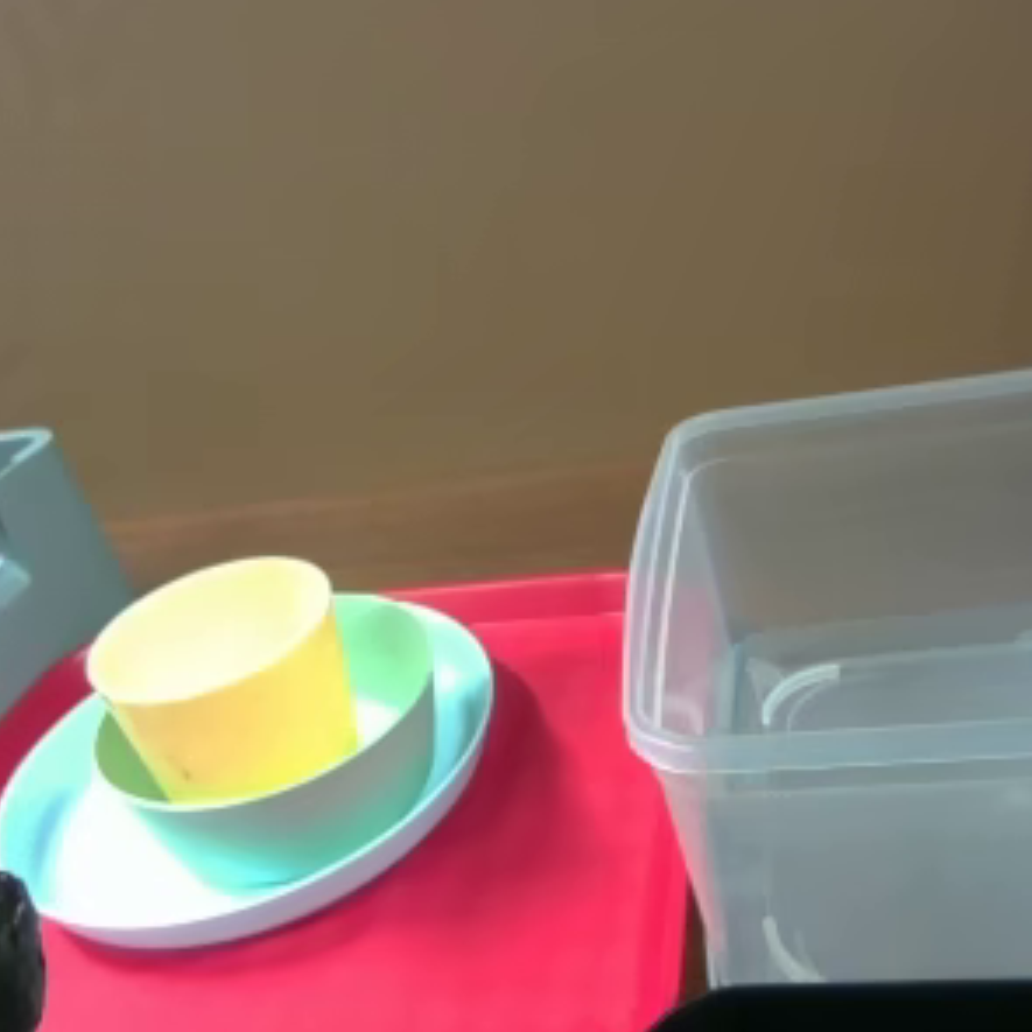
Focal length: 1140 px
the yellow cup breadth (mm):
67
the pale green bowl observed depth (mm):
348
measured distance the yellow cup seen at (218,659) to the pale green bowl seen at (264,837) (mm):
57
